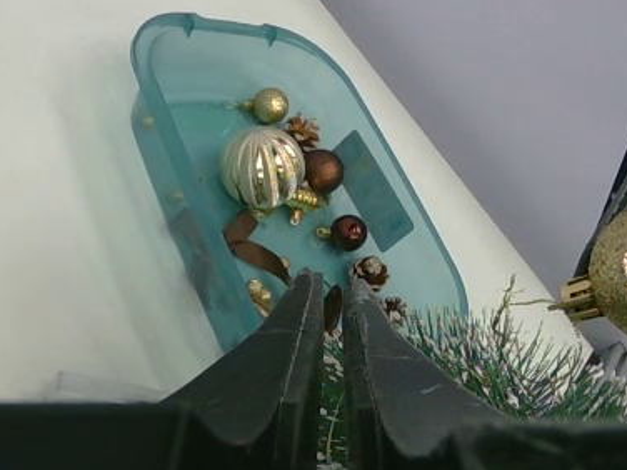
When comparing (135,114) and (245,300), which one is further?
(135,114)

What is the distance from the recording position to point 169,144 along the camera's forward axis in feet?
1.68

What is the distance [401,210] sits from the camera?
2.099ft

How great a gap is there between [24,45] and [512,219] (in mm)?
642

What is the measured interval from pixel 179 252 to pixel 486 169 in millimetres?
510

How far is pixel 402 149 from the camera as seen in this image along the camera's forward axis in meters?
0.83

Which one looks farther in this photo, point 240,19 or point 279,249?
point 240,19

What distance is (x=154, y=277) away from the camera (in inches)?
20.48

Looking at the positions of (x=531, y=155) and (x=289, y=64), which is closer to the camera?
(x=289, y=64)

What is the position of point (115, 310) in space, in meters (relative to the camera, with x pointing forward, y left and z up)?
(0.485, 0.146, -0.056)

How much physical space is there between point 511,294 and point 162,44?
484mm

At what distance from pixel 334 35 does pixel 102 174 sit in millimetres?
459

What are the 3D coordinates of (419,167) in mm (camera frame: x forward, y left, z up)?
(829, -136, 87)

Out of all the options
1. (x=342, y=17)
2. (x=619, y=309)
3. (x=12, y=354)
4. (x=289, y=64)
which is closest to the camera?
(x=619, y=309)

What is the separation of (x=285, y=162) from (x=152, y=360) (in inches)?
8.10

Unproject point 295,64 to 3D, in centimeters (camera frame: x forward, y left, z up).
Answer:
(67.9, 1.8, 18.0)

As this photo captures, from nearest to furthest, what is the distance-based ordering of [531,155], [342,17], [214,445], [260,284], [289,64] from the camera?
[214,445] < [260,284] < [289,64] < [531,155] < [342,17]

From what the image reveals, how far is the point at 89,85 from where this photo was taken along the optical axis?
0.59 metres

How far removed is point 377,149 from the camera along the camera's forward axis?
66.0cm

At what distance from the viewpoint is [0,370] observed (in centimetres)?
41.8

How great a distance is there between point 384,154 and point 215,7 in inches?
11.22

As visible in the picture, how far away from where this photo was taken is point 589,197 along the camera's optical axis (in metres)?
0.83

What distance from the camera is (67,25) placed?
0.61 meters
